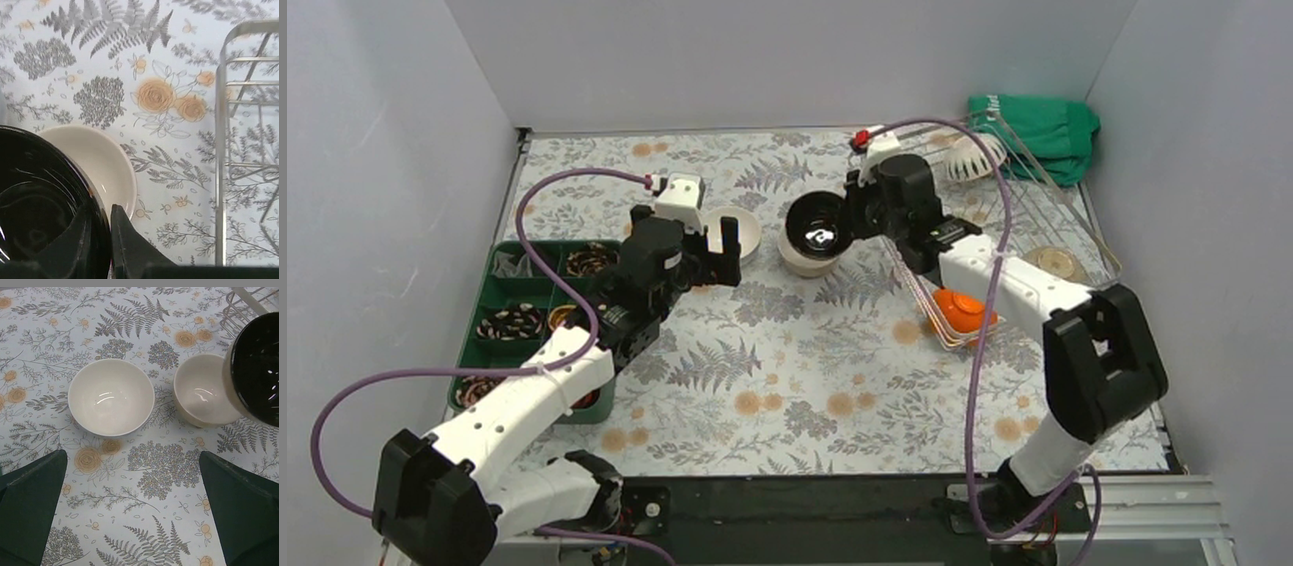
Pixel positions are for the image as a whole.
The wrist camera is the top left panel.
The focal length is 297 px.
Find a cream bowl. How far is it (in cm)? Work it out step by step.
Location: (101, 168)
Edges: (67, 125), (134, 206)
Span in pixels = √((134 − 67)² + (206 − 125)²) = 105 px
True span ≈ 9.0 cm
Distance from the camera = focal length × true span ÷ span in pixels = 297 × 9.0 ÷ 105 = 25.5 cm
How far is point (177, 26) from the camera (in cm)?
33.6
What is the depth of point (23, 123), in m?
0.330
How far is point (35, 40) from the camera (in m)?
0.353
